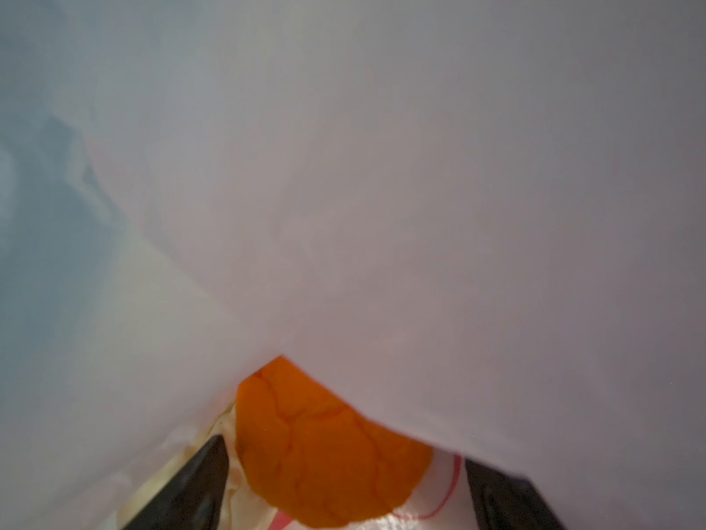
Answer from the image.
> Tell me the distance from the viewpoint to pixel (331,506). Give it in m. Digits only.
0.083
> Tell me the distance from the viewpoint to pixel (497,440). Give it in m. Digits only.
0.107
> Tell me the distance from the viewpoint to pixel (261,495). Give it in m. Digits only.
0.087
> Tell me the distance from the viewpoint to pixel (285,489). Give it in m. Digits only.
0.085
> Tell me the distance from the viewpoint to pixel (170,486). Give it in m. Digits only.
0.068
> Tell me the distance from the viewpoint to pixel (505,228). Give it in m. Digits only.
0.126
